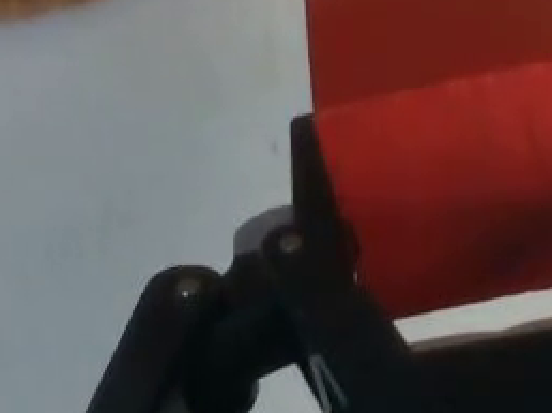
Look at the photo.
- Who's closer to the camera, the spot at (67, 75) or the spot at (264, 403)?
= spot at (67, 75)
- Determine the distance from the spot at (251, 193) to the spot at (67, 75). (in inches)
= 3.1
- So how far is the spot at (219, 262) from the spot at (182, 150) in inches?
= 2.0
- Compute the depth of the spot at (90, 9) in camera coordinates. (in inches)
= 17.2
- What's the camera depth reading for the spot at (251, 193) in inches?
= 18.8
